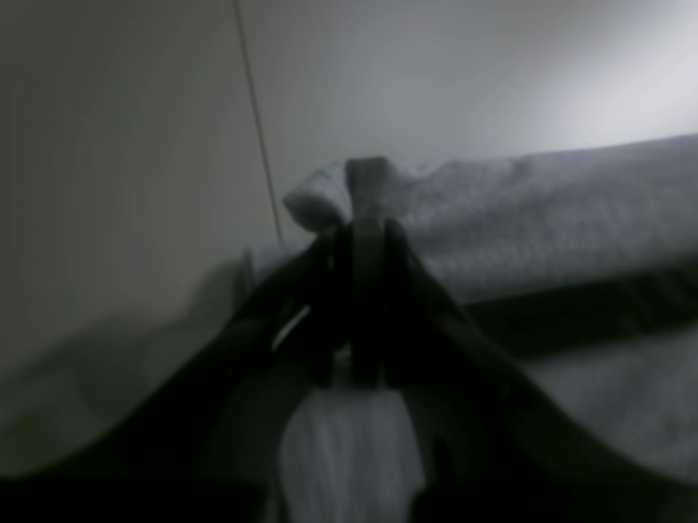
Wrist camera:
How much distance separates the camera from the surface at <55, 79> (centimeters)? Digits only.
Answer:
15.4
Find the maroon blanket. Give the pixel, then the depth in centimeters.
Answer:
maroon blanket not found
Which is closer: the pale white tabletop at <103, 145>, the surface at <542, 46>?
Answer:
pale white tabletop at <103, 145>
